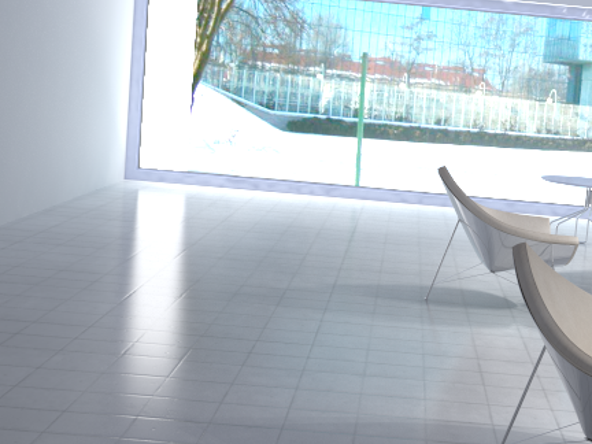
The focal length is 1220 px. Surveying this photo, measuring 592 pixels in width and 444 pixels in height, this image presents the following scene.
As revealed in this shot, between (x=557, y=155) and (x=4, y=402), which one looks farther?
(x=557, y=155)

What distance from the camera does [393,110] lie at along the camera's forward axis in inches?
520

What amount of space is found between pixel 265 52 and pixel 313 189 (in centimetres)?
220

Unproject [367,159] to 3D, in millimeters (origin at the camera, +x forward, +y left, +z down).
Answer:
(13295, -789, -682)

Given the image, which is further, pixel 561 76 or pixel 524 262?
pixel 561 76

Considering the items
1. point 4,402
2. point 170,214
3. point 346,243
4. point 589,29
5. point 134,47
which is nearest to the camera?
point 4,402

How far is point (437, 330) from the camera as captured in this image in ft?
19.6

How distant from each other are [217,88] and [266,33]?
0.80 m

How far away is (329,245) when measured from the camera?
28.1 feet

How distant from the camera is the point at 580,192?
516 inches

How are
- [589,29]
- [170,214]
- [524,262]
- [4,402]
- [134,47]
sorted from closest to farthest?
[524,262], [4,402], [170,214], [134,47], [589,29]

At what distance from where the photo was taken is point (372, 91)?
43.3 ft

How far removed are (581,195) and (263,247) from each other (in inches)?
232

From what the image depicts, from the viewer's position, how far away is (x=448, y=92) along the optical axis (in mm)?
13126

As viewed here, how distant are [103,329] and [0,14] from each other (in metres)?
3.24

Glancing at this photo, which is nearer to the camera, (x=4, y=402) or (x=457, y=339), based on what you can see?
(x=4, y=402)

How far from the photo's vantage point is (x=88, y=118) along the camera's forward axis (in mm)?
10394

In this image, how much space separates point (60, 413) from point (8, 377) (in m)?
0.49

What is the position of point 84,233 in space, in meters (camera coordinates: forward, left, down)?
(8.31, 1.40, 0.08)

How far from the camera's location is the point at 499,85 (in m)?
13.1

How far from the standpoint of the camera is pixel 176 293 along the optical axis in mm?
6475

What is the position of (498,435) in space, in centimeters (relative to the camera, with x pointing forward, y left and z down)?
(430, -72, 76)

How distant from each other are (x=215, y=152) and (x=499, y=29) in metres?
3.36
